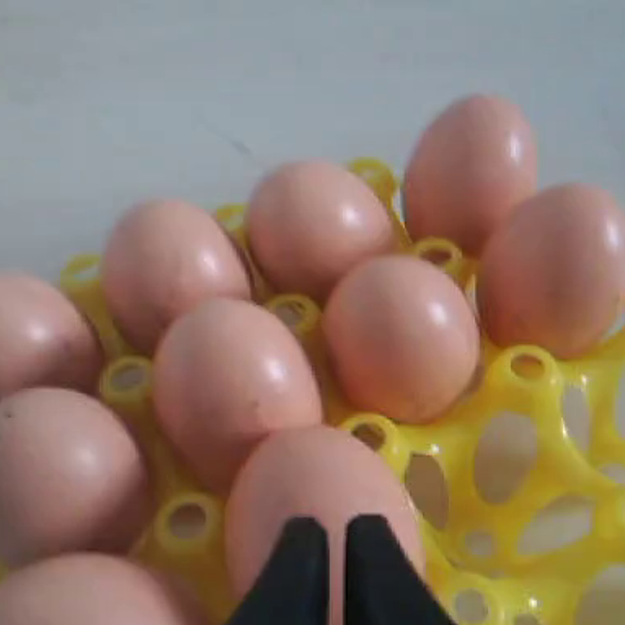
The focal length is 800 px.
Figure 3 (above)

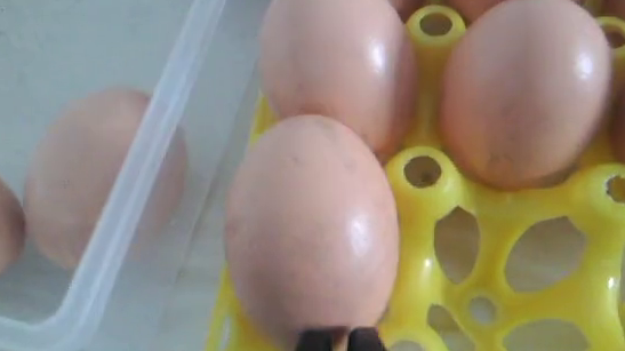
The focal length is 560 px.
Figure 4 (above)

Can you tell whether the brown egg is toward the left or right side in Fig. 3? Right.
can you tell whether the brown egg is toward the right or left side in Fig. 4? Right.
